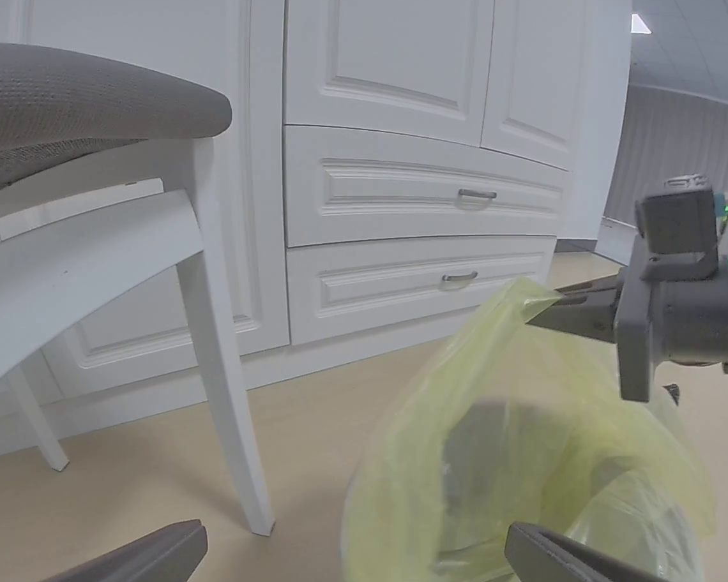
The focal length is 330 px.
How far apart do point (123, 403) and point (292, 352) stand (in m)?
0.32

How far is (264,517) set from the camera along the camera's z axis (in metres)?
0.30

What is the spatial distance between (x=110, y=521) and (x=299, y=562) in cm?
27.0

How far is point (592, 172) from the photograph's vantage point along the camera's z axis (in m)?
1.89

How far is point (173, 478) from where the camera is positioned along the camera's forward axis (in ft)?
1.25

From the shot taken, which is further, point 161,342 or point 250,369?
point 250,369

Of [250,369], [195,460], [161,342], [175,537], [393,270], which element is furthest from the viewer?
[393,270]

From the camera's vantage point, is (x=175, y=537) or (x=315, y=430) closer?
(x=175, y=537)

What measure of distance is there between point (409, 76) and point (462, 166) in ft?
0.65

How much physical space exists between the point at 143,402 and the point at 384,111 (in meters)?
0.63

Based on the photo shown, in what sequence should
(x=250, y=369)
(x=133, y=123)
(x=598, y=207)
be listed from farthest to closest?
(x=598, y=207), (x=250, y=369), (x=133, y=123)

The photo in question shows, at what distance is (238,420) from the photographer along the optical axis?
0.25 m

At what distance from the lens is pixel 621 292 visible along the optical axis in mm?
161

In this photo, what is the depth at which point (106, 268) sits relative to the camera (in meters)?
0.12

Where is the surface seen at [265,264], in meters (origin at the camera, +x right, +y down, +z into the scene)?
(-0.154, -0.044, 0.513)

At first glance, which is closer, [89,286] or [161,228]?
[89,286]

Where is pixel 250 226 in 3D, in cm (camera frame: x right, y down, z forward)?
(-16.7, -9.9, 48.1)

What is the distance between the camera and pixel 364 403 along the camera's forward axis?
1.888ft

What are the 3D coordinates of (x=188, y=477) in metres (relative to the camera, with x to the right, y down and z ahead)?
(-0.256, 0.258, 0.386)

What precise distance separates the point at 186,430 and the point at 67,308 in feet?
1.56

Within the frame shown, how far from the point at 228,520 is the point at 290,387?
0.29m

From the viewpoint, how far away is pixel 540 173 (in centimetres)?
76.5

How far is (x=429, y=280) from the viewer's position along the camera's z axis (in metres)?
0.71
